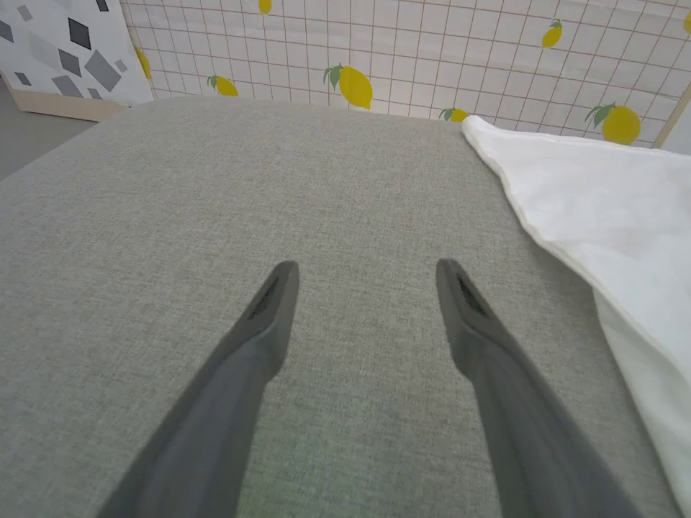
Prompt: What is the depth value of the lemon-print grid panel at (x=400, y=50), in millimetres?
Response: 736 mm

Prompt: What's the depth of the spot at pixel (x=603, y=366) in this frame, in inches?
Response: 5.8 in

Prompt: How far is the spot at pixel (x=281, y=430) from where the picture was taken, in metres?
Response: 0.133 m

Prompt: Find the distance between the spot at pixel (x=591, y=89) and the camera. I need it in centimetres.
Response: 69.2 cm

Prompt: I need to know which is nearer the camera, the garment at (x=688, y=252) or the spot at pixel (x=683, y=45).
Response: the garment at (x=688, y=252)

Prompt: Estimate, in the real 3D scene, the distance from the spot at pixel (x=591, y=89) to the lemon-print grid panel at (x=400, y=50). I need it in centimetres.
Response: 40.5 cm

